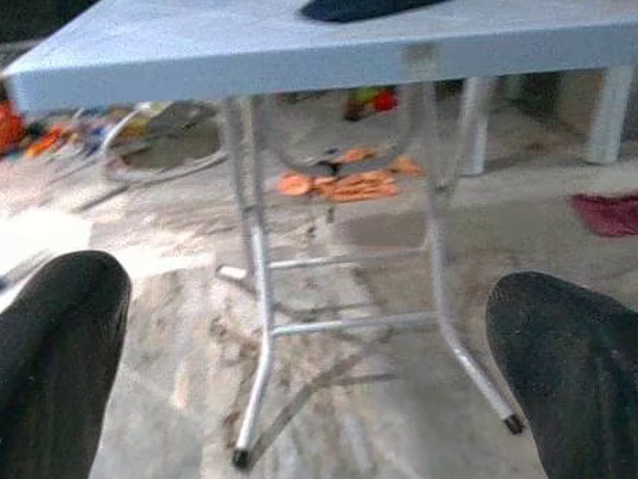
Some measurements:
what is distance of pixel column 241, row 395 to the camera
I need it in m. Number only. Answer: 1.095
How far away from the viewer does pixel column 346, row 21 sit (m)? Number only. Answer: 0.607
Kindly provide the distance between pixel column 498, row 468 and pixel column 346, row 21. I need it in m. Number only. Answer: 0.747
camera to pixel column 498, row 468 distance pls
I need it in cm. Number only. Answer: 94.9
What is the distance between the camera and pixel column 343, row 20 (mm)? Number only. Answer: 606
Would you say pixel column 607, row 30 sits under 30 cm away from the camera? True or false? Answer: false
